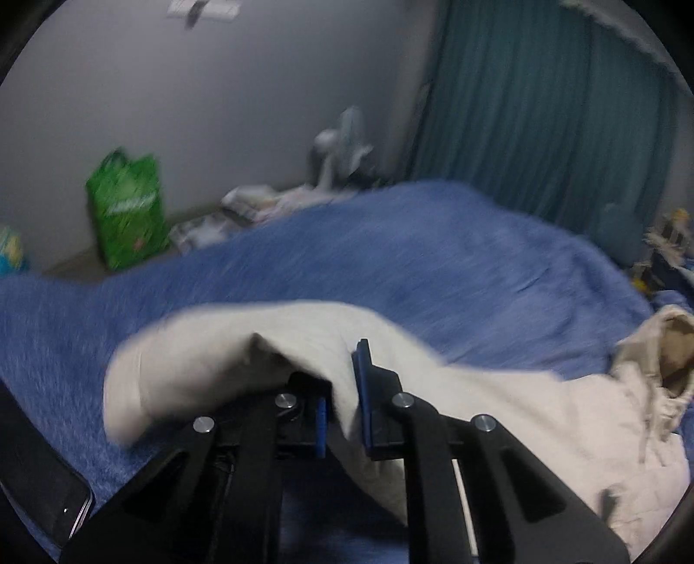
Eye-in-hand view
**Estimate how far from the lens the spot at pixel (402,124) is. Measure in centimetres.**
193.5 centimetres.

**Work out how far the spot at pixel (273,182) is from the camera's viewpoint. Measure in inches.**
It's 60.9 inches away.

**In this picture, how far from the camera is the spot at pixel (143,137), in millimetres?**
I'd say 809 millimetres.

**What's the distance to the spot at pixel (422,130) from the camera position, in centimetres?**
Roughly 189.8 centimetres.

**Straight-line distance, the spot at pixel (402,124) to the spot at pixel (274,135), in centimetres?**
roughly 117.8 centimetres

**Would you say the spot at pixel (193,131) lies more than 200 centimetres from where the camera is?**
Nope

